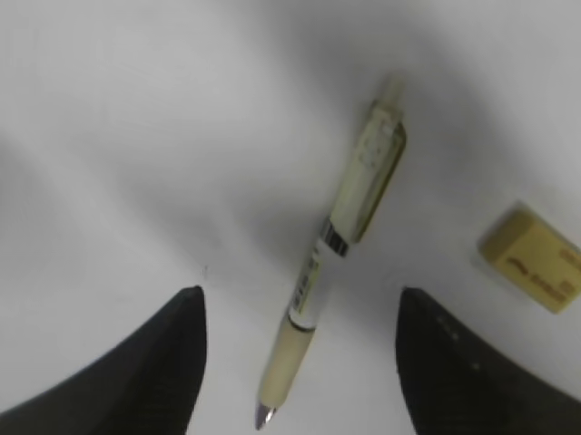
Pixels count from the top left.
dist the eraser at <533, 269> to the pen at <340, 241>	0.068 meters
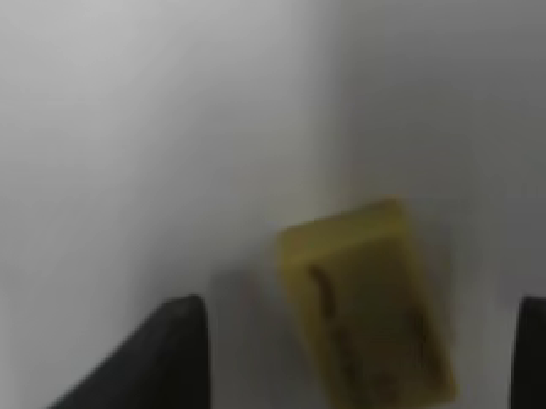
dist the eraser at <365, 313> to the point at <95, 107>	0.052 meters
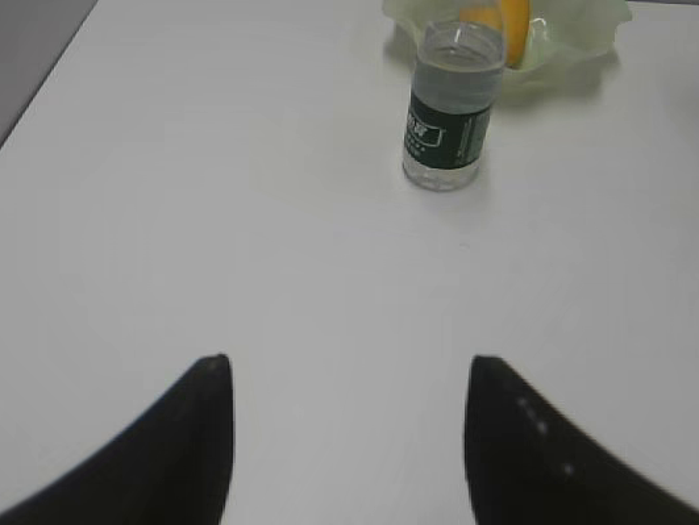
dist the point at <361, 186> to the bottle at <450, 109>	0.095 meters
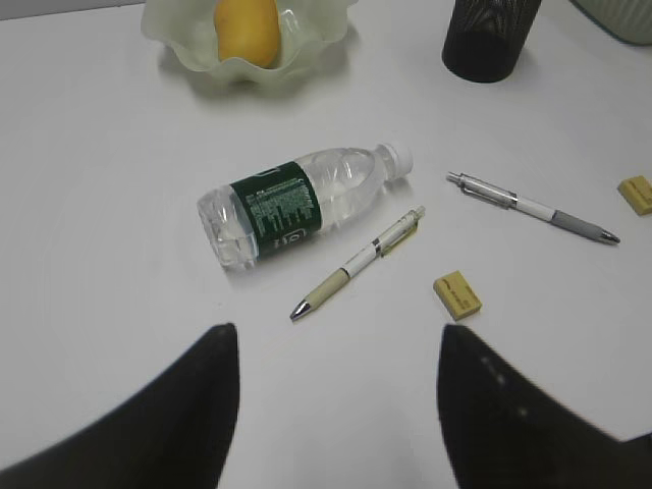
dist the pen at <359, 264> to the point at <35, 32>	0.459 meters
